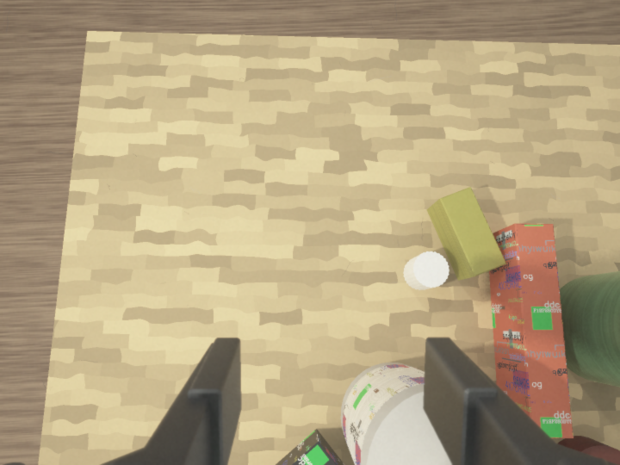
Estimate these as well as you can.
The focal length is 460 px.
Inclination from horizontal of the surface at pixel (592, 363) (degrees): 90°
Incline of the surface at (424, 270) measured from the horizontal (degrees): 0°
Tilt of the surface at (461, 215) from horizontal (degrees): 0°
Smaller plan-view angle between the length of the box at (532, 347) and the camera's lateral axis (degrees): 90°
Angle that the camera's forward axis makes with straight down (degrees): 11°
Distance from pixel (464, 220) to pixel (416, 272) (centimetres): 4.5 centimetres
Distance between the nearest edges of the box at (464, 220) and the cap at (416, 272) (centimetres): 1.1 centimetres
